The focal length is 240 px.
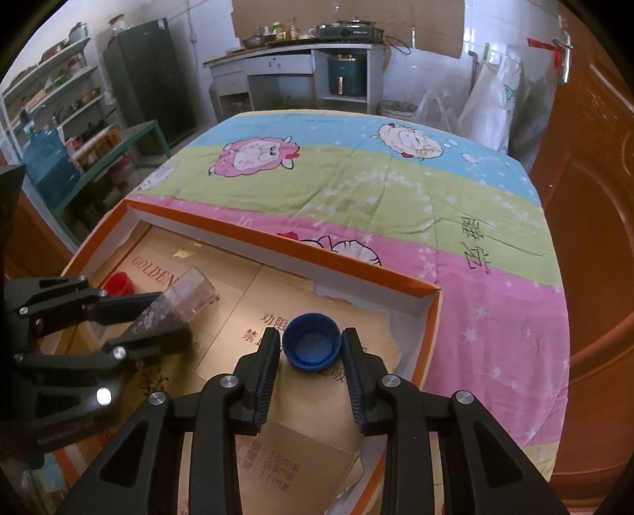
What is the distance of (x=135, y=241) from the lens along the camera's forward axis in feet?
0.665

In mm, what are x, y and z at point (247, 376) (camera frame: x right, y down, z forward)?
(-24, 39, 83)

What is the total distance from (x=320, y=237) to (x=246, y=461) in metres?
0.155

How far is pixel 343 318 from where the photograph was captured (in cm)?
13.7

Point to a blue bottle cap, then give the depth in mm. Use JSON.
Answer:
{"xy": [312, 342], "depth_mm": 123}

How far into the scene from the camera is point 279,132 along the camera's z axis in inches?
12.17

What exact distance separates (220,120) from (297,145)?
2046mm

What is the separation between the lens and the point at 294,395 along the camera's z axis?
0.114 m

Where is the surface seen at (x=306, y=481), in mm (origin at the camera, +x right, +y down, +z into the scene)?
(-3, 103, 87)

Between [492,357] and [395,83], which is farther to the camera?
[395,83]

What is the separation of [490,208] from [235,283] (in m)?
0.239

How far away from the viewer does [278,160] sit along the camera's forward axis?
0.257 meters

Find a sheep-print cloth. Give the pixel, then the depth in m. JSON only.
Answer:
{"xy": [377, 190], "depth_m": 0.209}

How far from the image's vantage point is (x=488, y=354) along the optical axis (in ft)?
0.384

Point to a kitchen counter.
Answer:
[301,60]

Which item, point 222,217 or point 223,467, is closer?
point 223,467

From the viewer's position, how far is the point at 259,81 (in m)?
1.311

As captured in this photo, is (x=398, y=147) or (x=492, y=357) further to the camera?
(x=398, y=147)

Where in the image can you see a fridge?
(155, 87)

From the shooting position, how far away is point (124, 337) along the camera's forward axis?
0.314ft

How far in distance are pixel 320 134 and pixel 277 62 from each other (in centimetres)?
133.9
